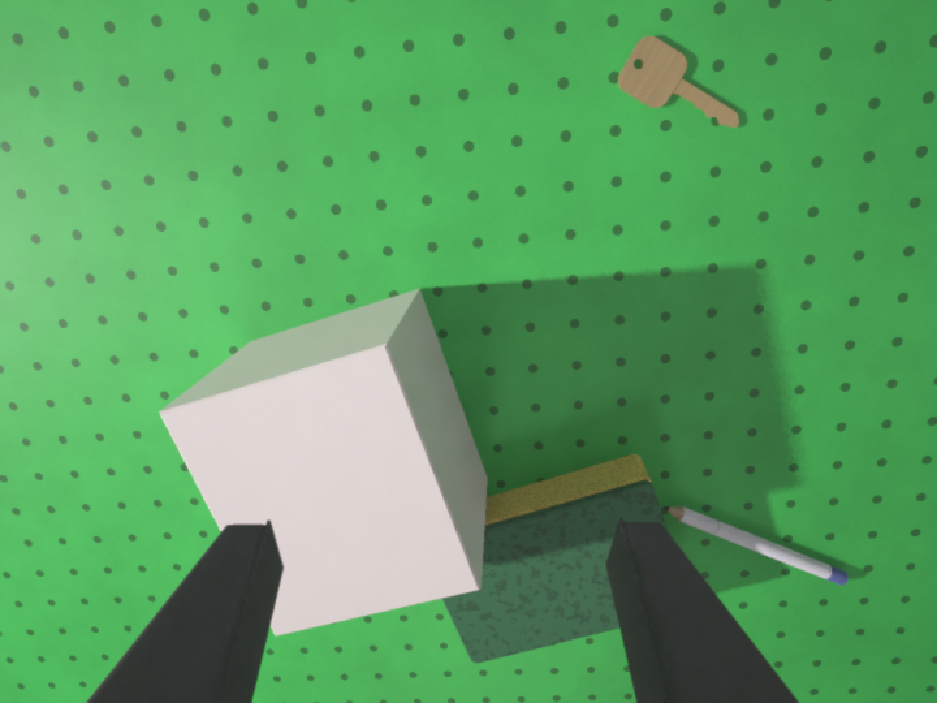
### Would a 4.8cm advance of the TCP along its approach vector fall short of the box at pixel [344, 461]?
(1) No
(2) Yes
2

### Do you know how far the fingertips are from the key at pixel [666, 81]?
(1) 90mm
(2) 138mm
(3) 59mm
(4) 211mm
4

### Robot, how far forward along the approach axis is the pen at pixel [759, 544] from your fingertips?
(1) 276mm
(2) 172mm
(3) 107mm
3

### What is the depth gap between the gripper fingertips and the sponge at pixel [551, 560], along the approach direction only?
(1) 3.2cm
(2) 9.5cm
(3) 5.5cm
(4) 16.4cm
2

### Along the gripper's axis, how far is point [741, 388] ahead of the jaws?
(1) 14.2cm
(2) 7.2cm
1

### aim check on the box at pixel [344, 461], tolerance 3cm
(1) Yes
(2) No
2

